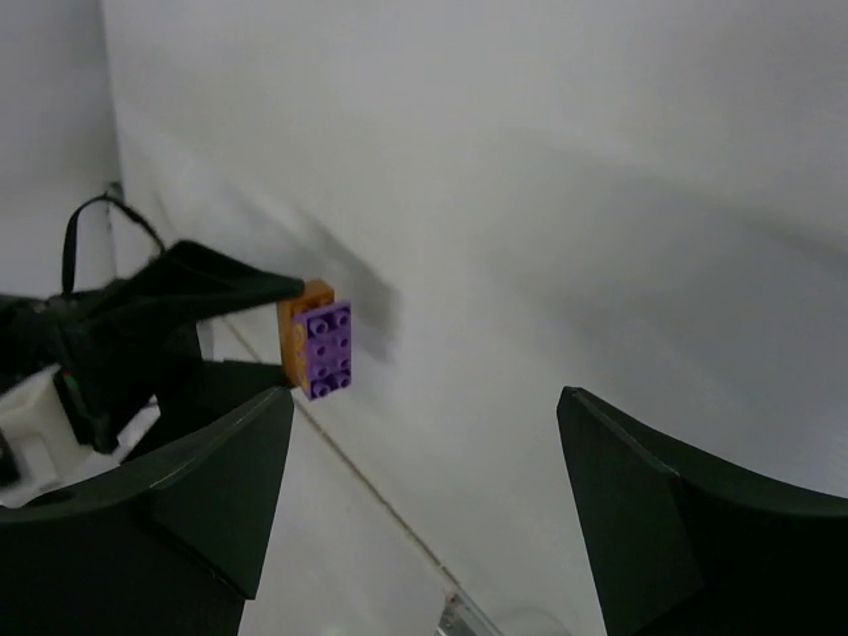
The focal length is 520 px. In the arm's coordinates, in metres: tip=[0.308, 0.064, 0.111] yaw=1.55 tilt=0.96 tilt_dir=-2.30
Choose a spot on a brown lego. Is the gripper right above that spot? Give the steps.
Brown lego: at (319, 294)
Spot straight below the gripper: (630, 317)
Offset right in the image ≈ -0.172 m
Offset up in the image ≈ -0.011 m (measured parallel to the ground, though from here the point appears above the landing spot)
Image right, in the arm's axes = (cos(yaw), sin(yaw)) = (cos(1.55), sin(1.55)) = (0.021, 1.000)
Image up, in the arm's axes = (-sin(yaw), cos(yaw)) = (-1.000, 0.021)
Move = offset right × image right + offset up × image up = -0.172 × (0.021, 1.000) + (-0.011) × (-1.000, 0.021) = (0.007, -0.172) m
Target = tip + move = (0.308, 0.064) + (0.007, -0.172) = (0.315, -0.108) m
Length of the move = √(0.007² + (-0.172)²) = 0.172 m
Lined up (within 0.02 m)? 0.172 ≥ 0.02, so no
